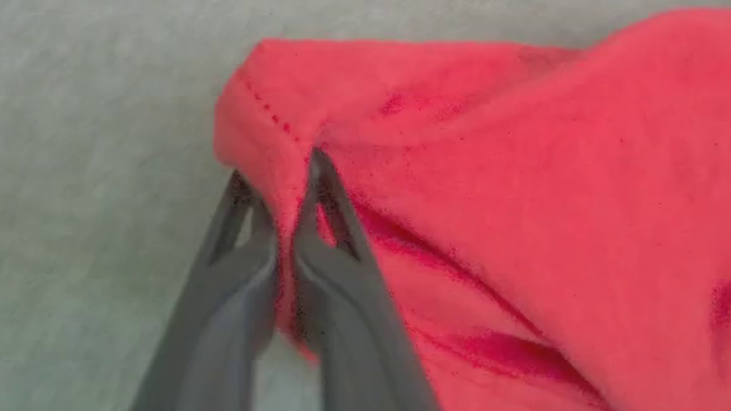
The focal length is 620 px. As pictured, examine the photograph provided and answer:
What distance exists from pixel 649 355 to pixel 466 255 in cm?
6.3

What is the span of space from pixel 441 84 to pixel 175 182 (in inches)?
2.67

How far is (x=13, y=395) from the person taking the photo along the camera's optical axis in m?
0.109

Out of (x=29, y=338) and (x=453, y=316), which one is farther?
(x=453, y=316)

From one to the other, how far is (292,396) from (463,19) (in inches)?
4.02

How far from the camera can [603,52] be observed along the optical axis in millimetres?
171

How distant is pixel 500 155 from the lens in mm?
159

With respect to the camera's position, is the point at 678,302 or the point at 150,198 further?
the point at 678,302

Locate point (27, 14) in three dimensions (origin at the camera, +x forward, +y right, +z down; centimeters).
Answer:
(11.1, -6.7, -3.8)

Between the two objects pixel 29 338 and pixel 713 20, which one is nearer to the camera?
pixel 29 338

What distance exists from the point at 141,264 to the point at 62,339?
0.020 meters

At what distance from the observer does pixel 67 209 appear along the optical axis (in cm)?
11.4

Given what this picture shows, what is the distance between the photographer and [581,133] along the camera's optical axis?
173 mm

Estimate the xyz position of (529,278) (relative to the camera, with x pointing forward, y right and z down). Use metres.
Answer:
(0.158, 0.038, 0.016)

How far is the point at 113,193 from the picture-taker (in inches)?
4.66

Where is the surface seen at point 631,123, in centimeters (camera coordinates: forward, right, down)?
(18.2, 7.3, -2.3)

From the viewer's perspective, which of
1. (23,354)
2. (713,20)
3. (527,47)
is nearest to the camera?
(23,354)

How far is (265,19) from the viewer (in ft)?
0.446

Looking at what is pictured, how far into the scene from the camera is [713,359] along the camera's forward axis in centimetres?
18.8

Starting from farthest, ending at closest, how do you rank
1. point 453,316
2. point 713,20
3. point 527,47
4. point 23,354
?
point 713,20, point 527,47, point 453,316, point 23,354

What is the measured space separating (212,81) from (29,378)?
0.069m

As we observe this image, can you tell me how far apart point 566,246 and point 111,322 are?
0.111 m

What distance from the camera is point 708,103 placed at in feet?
0.646
